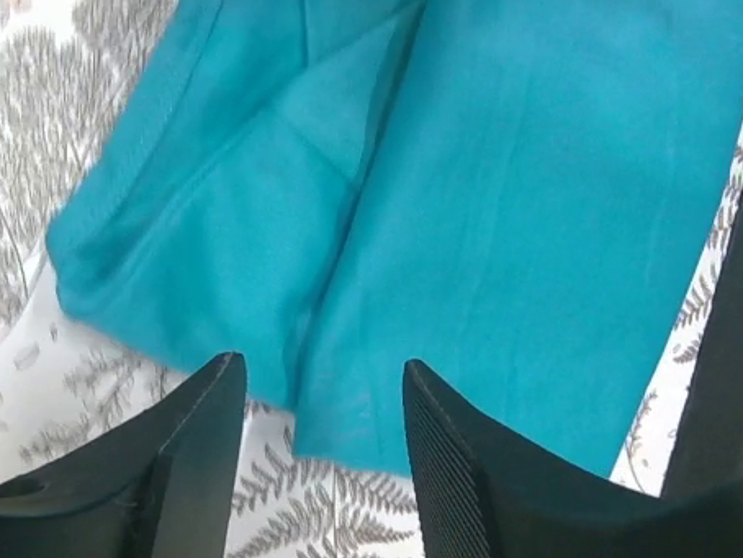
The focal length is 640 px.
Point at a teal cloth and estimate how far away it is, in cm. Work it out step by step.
Location: (545, 141)
Opposite edges: (152, 59), (687, 280)
Size in the image = sqrt((687 - 152)^2 + (280 - 59)^2) = 579 px
True size: about 22.1 cm
Depth = focal length * true size / size in the image = 640 * 22.1 / 579 = 24.4 cm
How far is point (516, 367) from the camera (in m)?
0.25
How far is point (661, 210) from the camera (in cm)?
24.9
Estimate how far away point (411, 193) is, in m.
0.22
